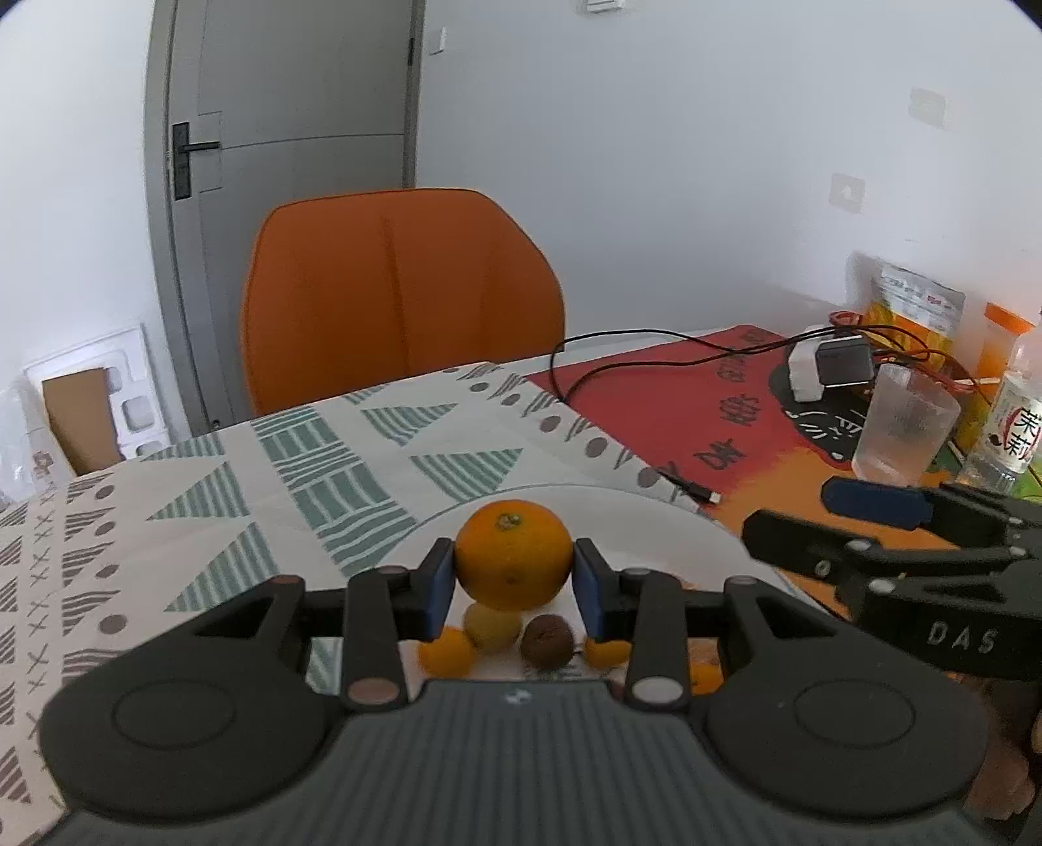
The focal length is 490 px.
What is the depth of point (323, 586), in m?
0.23
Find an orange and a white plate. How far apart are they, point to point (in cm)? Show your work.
Orange: pixel (512, 547), depth ≈ 13.1 cm
White plate: pixel (635, 530), depth ≈ 24.6 cm
Offset across the image ≈ 6.6 cm
Depth offset = 24.6 - 13.1 = 11.5 cm
Straight-line distance = sqrt(offset across the image^2 + depth offset^2) = sqrt(6.6^2 + 11.5^2) = 13.3 cm
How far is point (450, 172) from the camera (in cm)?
128.1
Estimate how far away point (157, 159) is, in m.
0.90
